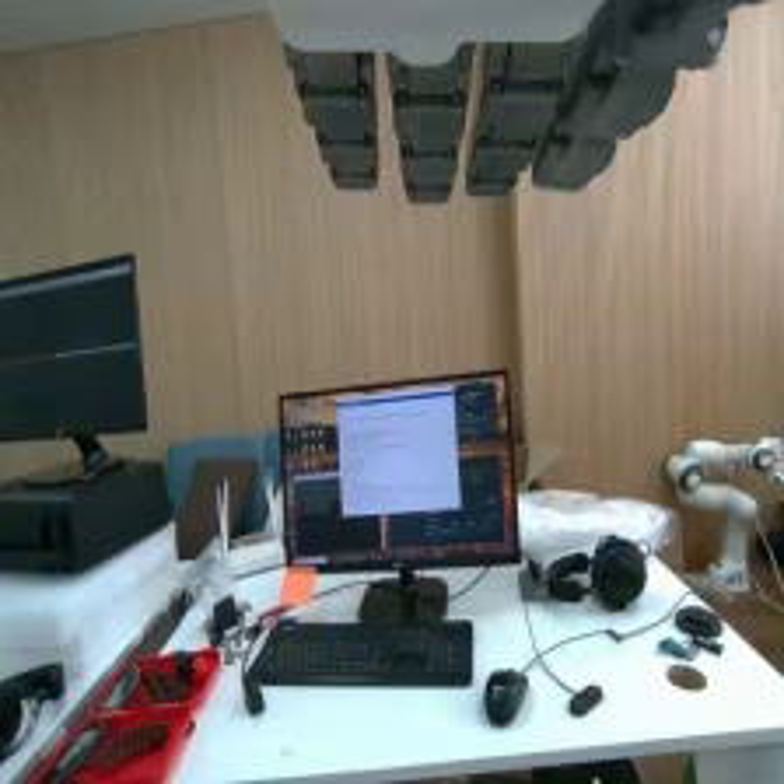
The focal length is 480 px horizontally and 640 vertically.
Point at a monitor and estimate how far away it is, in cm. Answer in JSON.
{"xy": [404, 477], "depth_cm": 108.8}
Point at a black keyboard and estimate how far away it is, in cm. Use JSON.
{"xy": [295, 656], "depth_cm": 96.6}
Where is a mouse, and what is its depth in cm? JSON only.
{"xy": [505, 691], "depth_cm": 78.3}
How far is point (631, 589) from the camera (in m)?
0.99
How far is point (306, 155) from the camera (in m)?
2.69
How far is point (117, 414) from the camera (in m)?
1.17
